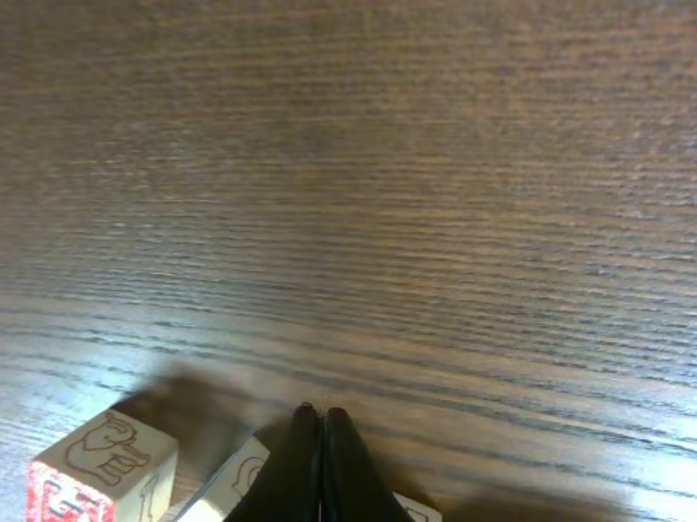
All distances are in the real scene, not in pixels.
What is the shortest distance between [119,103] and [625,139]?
0.131 meters

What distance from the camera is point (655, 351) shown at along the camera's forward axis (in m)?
0.111

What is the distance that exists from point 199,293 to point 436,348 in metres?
0.070

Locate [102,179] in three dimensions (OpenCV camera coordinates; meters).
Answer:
(-0.075, -0.025, 0.139)

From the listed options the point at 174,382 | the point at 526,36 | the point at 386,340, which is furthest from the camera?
the point at 174,382

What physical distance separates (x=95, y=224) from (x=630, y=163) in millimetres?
146

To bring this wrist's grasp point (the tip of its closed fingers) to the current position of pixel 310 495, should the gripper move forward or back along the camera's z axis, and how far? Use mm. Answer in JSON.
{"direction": "back", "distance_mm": 30}

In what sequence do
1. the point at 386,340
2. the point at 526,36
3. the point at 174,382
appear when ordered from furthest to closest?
the point at 174,382, the point at 386,340, the point at 526,36

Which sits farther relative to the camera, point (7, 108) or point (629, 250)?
point (7, 108)

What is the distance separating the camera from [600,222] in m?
0.109

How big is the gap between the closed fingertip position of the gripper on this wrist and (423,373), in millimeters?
41

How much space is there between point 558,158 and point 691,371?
0.057 m

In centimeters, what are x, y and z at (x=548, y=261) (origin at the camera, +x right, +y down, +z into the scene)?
(4.6, 0.0, 11.3)

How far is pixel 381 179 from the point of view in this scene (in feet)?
0.390

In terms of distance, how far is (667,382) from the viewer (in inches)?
4.41

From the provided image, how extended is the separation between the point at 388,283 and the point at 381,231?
1.4cm

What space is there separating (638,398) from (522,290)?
1.43 inches

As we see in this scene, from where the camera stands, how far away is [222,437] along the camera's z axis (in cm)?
14.6

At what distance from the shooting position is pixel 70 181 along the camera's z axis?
142mm

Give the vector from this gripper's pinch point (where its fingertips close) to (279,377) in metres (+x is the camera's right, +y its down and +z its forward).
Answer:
(-0.014, 0.000, 0.042)

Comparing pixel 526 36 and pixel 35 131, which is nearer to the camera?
pixel 526 36

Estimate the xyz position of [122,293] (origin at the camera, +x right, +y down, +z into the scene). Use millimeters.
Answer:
(-72, 10, 145)

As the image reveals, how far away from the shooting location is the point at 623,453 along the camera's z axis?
0.385 ft

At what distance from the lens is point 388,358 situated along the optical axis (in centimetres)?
12.7

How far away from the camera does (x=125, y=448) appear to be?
139 mm

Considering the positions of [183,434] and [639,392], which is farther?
[183,434]

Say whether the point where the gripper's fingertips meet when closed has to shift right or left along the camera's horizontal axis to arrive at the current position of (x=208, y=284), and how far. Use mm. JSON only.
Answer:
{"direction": "left", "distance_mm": 35}
